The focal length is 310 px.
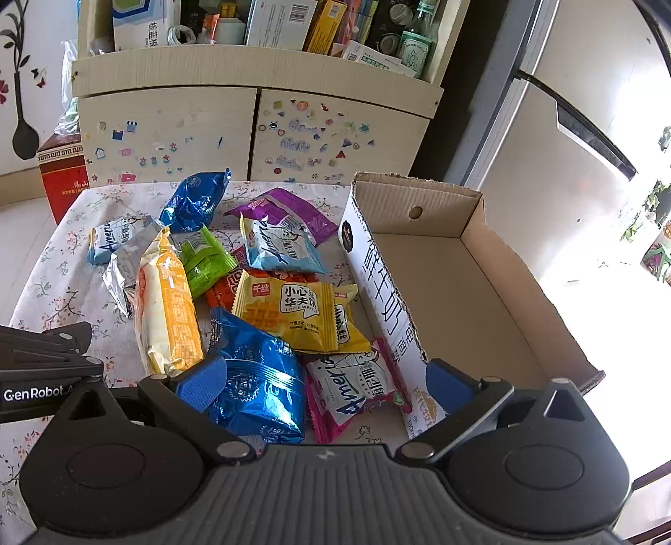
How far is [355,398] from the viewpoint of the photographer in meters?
0.208

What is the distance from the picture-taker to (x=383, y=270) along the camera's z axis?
259 millimetres

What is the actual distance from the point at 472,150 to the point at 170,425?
0.547m

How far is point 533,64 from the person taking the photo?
0.897 feet

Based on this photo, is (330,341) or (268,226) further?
(268,226)

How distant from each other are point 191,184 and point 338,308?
8.60 inches

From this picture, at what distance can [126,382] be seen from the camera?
0.659ft

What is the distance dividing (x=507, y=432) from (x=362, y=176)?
307 mm

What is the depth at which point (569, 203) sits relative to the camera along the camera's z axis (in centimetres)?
47.7

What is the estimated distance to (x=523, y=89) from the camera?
303 mm

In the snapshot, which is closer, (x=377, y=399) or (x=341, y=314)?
(x=377, y=399)

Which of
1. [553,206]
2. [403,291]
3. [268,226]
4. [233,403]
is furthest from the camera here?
[553,206]

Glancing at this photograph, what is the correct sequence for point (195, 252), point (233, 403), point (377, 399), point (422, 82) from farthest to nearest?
point (422, 82) → point (195, 252) → point (377, 399) → point (233, 403)

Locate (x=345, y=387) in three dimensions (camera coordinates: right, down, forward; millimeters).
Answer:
(13, 73, 217)

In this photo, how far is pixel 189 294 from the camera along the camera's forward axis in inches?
8.24

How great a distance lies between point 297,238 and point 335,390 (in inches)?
6.32

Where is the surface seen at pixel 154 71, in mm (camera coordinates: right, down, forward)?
(-221, -274, 279)

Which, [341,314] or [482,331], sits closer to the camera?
[341,314]

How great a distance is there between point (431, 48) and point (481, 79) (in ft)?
0.332

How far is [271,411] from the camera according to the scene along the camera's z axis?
171 millimetres

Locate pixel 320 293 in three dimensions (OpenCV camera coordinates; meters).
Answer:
(-0.007, 0.006, 0.268)

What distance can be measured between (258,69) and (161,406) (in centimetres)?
40.1

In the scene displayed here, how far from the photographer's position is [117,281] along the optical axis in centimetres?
23.0
